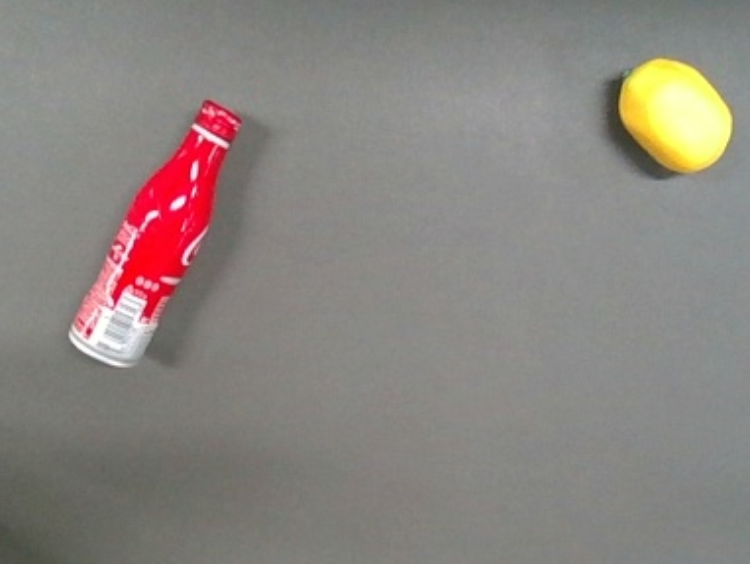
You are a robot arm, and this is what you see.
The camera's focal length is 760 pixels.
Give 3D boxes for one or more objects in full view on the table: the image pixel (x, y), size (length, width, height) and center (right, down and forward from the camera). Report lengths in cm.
1. yellow lemon: [668, 107]; [7.8, 5.6, 4.0]; [19.5, -11.0, 52.9] cm
2. red bottle: [165, 225]; [18.3, 5.0, 5.2]; [-14.3, -3.2, 51.6] cm

